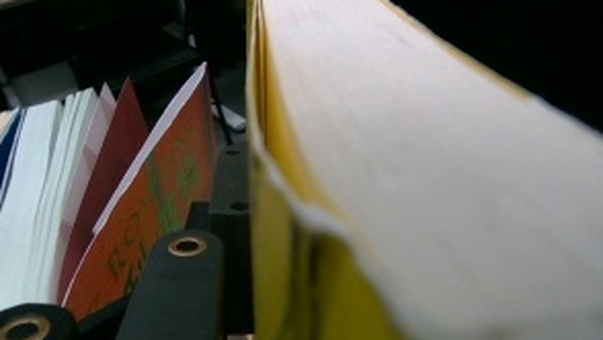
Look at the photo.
The surface at (234, 78) — depth (feet)? Format: JSON
Answer: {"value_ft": 7.4}
How far back from the lens is the surface at (93, 78) (feet)? Format: JSON
Answer: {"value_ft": 4.8}
How far away does the surface at (228, 68) sit from the point where this was shot (feet)? Format: JSON
Answer: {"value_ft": 7.7}
How much further away from here is the surface at (76, 60) than the surface at (124, 113) (feet)? Format: JSON
Answer: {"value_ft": 3.9}
